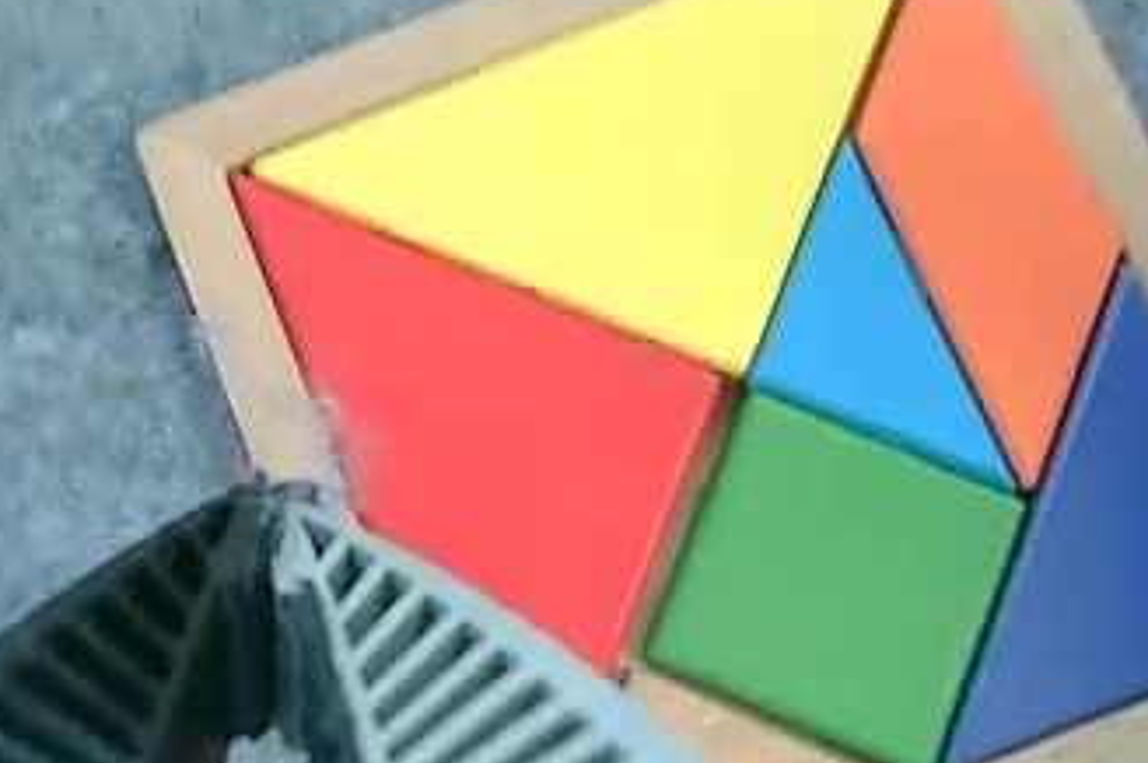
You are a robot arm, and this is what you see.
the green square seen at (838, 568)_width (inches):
1.4
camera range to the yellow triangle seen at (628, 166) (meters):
0.202
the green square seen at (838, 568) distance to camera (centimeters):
19.0
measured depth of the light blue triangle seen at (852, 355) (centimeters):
19.6
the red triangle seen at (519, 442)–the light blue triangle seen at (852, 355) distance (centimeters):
4.2
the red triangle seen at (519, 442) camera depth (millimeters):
196
